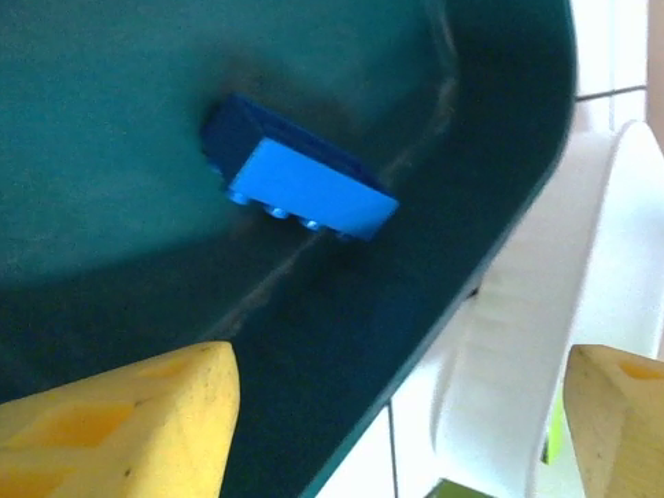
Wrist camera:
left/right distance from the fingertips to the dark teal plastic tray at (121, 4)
Best guess: 7.9 centimeters left.
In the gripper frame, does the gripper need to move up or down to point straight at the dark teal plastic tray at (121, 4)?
Move up.
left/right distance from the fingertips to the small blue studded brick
Best guess: 2.8 centimeters left.
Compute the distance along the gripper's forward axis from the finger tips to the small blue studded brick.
About 8.1 centimeters along the axis.
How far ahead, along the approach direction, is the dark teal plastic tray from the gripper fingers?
Around 8.8 centimeters to go.
